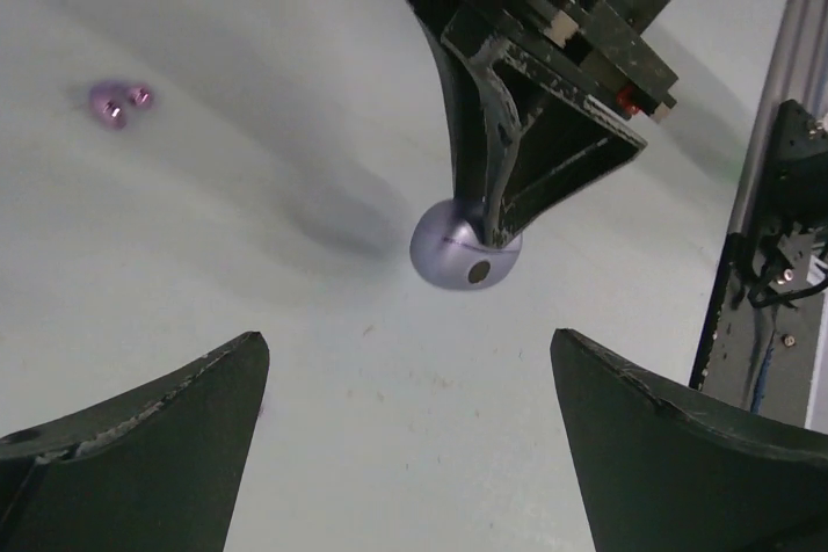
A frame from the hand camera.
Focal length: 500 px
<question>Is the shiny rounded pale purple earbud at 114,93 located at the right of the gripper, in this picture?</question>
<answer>no</answer>
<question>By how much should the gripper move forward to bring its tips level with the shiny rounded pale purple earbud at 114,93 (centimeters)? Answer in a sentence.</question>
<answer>Moving straight along its axis, the tool tip reaches the level of the shiny rounded pale purple earbud at 114,93 after 15.1 centimeters.</answer>
